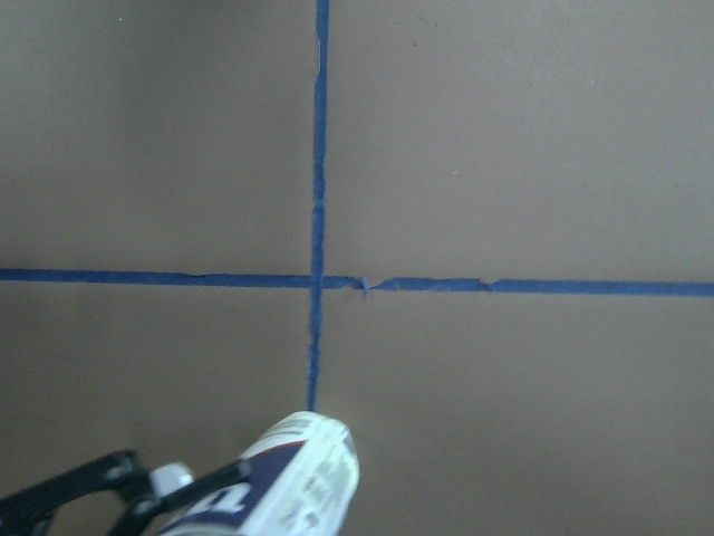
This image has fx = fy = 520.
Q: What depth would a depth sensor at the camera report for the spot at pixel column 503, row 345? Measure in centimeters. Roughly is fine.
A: 39 centimeters.
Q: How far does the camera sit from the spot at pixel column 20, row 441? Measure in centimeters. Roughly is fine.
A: 42 centimeters.
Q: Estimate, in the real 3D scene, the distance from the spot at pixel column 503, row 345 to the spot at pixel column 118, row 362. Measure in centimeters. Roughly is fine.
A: 30 centimeters.
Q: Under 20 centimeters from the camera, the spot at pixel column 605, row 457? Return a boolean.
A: False
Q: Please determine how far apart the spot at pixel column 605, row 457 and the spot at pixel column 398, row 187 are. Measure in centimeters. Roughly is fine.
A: 25 centimeters.
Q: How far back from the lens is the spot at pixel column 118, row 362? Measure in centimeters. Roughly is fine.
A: 41 centimeters.
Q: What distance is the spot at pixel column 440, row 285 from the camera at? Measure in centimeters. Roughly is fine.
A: 39 centimeters.
